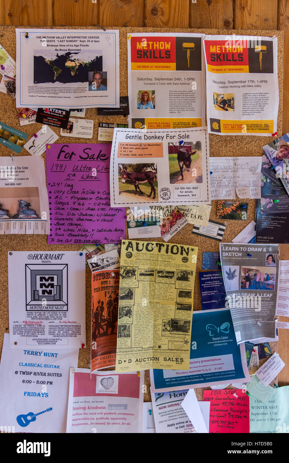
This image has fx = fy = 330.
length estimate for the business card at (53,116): 90 mm
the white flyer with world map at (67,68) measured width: 276 mm
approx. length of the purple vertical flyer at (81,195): 283 mm
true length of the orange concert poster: 275 mm
